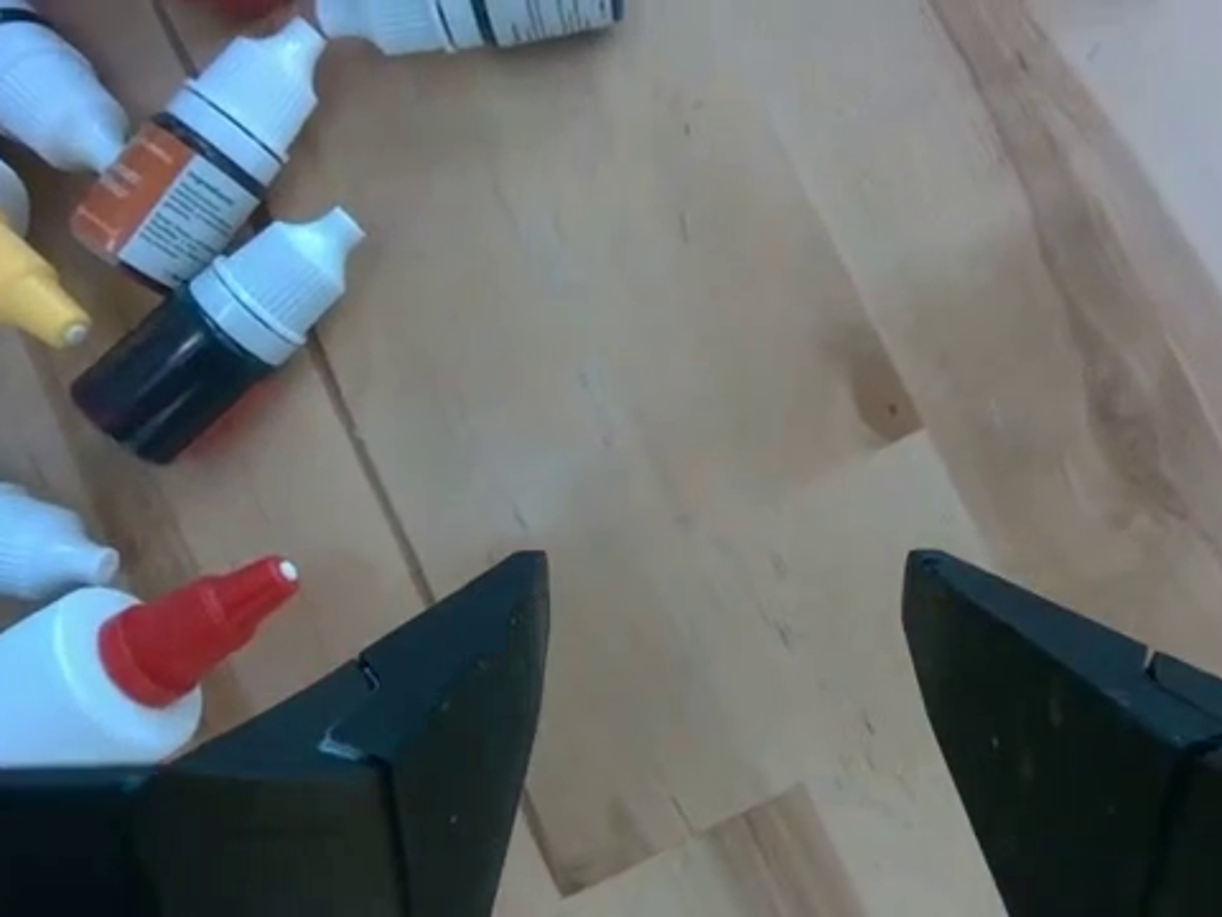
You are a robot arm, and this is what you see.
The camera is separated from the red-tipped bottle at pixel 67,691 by 10.9 centimeters.
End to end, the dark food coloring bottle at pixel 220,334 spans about 4.8 centimeters.
